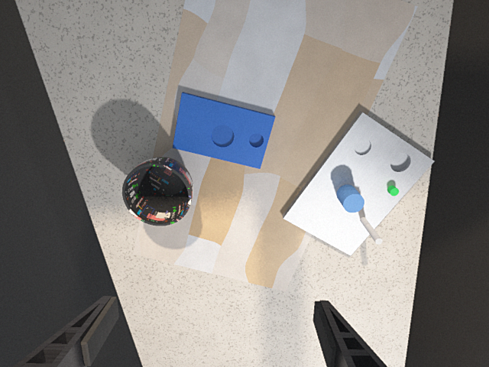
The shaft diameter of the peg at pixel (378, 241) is 10 mm.
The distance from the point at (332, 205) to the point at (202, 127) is 224 mm.
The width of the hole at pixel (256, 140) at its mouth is 20 mm.
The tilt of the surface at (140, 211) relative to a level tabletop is 87 deg.
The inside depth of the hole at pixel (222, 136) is 4 mm.
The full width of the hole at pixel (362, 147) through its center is 23 mm.
